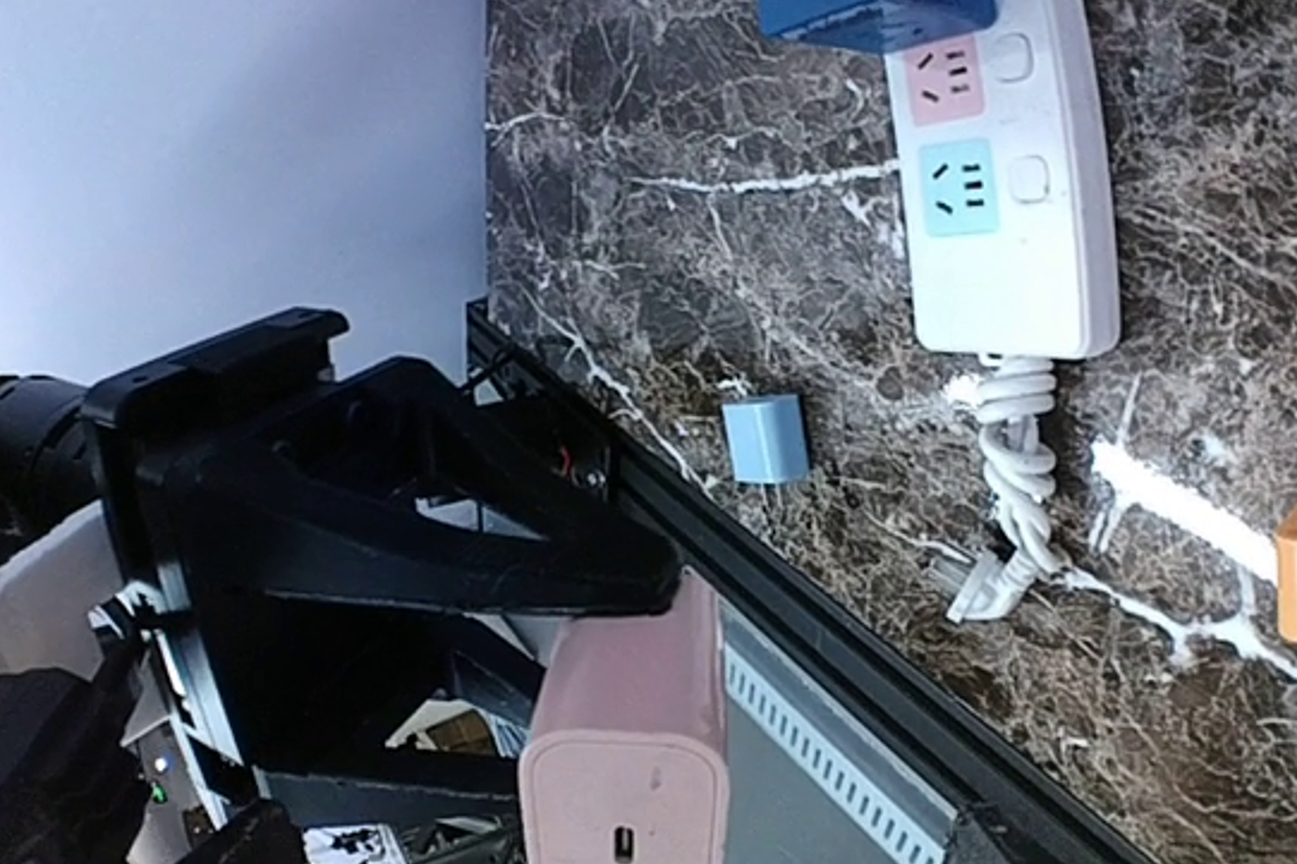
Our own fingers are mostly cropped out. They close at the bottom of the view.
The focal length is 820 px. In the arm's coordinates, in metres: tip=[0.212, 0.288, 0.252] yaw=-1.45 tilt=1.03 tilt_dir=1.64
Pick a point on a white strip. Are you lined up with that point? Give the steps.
White strip: pixel (850, 788)
Where the gripper would land if it went straight down: (694, 826)
Gap right in the image: about -0.155 m, ignoring height (the point only appears right of the landing spot because of the viewpoint)
Gap up in the image: about -0.272 m, ignoring height (the point only appears above the landing spot because of the viewpoint)
Image right, in the arm's axes = (cos(yaw), sin(yaw)) = (cos(-1.45), sin(-1.45)) = (0.121, -0.993)
Image up, in the arm's axes = (-sin(yaw), cos(yaw)) = (0.993, 0.121)
Move = gap right * image right + gap up * image up = -0.155 * (0.121, -0.993) + (-0.272) * (0.993, 0.121) = (-0.289, 0.121) m
Target = tip + move = (0.212, 0.288) + (-0.289, 0.121) = (-0.077, 0.409) m
Distance to move = sqrt((-0.289)^2 + 0.121^2) = 0.313 m
Lined up (within 0.02 m)? 0.313 >= 0.02, so no
